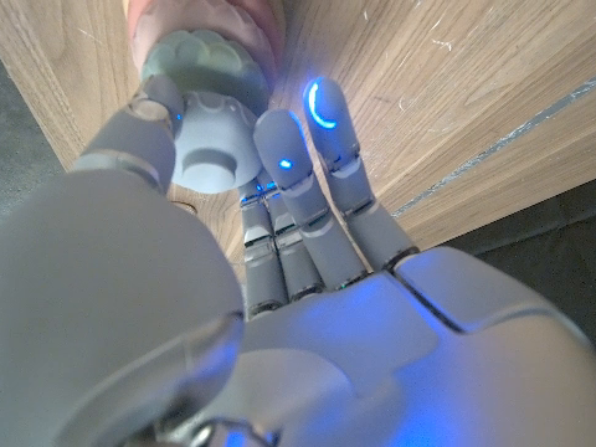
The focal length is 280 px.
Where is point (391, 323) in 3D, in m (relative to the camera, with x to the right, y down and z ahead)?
(0.023, 0.022, 0.066)

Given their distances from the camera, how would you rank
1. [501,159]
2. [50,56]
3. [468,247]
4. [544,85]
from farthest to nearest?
1. [468,247]
2. [501,159]
3. [544,85]
4. [50,56]

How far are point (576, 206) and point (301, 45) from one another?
1.743 feet

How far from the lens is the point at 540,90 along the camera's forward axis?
258 mm

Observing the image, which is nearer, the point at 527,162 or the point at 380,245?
the point at 380,245

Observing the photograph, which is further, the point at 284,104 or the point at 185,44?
the point at 284,104

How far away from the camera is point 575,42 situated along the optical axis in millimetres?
217

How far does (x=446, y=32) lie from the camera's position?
201 mm

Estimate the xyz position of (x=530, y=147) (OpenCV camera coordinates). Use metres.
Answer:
(0.286, -0.086, 0.339)

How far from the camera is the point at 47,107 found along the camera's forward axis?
0.230 meters

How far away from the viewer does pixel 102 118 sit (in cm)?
24.5

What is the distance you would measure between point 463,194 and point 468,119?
0.620 ft

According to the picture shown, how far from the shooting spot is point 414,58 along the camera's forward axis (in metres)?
0.217

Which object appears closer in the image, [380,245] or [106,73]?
[380,245]

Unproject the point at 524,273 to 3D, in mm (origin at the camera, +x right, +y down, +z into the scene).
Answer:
(424, 87, 513)

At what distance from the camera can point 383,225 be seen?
10.5 centimetres

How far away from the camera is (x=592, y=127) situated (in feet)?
1.034

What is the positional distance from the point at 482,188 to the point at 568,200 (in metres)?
0.174

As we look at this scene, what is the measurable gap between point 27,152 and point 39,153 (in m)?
0.027

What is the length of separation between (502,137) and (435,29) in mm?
185

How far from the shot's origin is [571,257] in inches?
17.85

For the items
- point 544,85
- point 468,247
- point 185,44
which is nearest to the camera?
point 185,44

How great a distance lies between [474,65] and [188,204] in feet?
1.165
